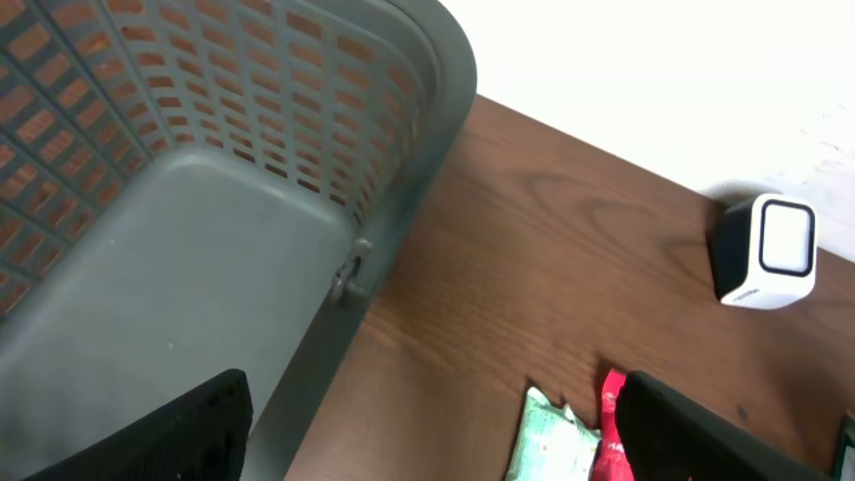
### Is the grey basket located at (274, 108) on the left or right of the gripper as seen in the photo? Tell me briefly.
Easy: left.

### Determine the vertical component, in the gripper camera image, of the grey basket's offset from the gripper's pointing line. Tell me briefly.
Just 13 mm up.

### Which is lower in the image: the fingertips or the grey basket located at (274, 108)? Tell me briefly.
The fingertips are lower in the image.

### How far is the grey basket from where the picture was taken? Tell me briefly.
Roughly 361 mm.

